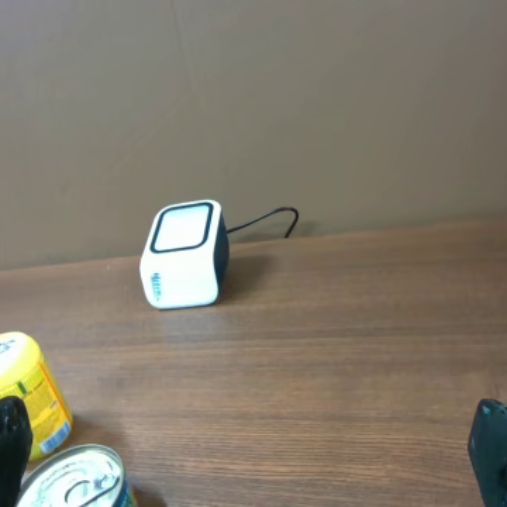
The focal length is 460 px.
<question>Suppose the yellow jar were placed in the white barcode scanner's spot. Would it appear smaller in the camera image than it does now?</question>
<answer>yes</answer>
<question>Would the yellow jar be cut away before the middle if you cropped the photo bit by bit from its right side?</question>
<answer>no</answer>
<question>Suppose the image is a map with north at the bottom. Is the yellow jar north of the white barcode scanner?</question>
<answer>yes</answer>
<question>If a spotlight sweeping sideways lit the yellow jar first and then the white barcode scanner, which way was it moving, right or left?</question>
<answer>right</answer>
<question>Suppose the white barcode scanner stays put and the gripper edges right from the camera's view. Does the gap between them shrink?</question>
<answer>no</answer>
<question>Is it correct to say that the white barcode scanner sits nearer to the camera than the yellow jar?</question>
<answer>no</answer>
